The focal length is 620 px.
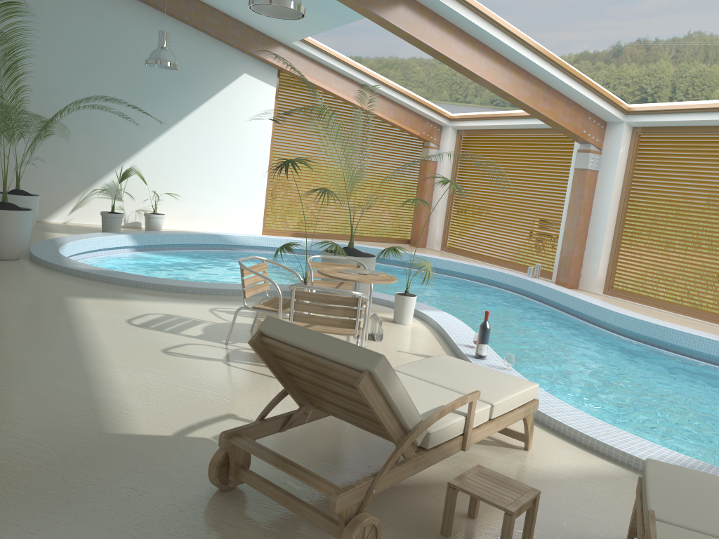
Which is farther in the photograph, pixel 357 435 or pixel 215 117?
pixel 215 117

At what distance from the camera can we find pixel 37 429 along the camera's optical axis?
3368mm

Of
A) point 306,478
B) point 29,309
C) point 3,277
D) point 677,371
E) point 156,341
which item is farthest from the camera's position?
point 677,371

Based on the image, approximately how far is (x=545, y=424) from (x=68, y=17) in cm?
1131

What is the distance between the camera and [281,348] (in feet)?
9.08

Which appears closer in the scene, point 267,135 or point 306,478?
point 306,478

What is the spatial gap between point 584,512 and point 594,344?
5.46m

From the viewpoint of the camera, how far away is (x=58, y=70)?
11.5 m

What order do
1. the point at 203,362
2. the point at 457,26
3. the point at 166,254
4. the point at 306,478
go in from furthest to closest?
the point at 166,254 > the point at 457,26 > the point at 203,362 > the point at 306,478

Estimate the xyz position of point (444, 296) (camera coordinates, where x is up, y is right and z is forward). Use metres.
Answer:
(-0.46, 1.45, 10.59)

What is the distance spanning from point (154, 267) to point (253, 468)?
7.44 m

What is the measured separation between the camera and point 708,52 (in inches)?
649

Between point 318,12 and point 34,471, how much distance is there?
31.0 ft

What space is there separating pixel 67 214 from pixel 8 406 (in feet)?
30.7

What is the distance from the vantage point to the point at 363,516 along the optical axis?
2466 millimetres

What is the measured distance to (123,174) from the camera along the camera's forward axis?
11808mm

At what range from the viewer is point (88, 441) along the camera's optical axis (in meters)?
3.30

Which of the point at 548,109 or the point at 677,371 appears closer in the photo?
the point at 677,371

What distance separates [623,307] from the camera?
33.2 feet

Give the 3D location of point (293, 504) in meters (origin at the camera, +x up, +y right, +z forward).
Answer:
(-1.02, -0.29, 2.70)

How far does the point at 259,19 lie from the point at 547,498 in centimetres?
1110

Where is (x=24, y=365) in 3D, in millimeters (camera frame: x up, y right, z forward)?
(-660, -2310, 4291)

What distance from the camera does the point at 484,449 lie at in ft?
12.5
